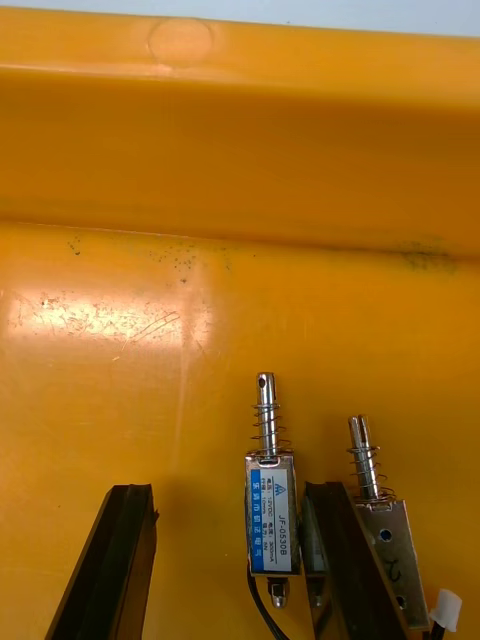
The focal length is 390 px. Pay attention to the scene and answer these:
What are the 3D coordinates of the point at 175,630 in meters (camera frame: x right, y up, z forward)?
(-0.016, -0.092, 0.112)

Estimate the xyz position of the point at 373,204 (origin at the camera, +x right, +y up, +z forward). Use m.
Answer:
(0.038, 0.028, 0.104)

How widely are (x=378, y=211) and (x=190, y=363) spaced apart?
72mm

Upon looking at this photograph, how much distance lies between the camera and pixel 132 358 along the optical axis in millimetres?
128

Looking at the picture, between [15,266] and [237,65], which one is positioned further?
[15,266]

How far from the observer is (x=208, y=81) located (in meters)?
0.072

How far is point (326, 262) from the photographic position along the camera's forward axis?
133 mm

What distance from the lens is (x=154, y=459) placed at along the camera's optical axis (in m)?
0.121

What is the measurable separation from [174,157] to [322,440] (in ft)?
0.301

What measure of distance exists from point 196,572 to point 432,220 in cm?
12.2

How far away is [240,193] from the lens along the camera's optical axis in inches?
4.13

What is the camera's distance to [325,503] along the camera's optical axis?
9.1 cm

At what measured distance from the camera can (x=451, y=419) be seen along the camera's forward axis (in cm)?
12.2

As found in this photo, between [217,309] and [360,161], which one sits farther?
[217,309]

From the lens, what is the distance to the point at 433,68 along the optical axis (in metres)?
0.070

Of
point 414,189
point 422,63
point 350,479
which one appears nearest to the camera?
point 422,63

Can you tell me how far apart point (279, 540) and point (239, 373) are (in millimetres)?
48

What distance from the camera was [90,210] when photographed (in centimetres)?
12.4

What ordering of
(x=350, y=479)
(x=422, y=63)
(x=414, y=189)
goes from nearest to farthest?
(x=422, y=63) → (x=414, y=189) → (x=350, y=479)

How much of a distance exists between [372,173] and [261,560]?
100 mm

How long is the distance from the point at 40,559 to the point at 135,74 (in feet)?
0.435

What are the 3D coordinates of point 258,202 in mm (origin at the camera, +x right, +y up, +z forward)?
(8, 30, 109)
